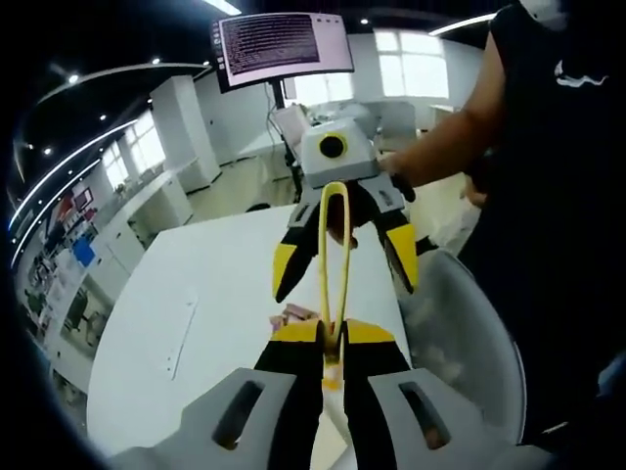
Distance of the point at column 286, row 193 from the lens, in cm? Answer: About 265 centimetres.
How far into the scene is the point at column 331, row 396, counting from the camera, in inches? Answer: About 12 inches.
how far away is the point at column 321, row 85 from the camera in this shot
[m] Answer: About 3.48 metres.
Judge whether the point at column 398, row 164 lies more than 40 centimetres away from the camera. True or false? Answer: False.
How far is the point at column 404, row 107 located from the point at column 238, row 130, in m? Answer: About 3.55 metres.
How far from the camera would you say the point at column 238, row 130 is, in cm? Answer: About 401 centimetres.
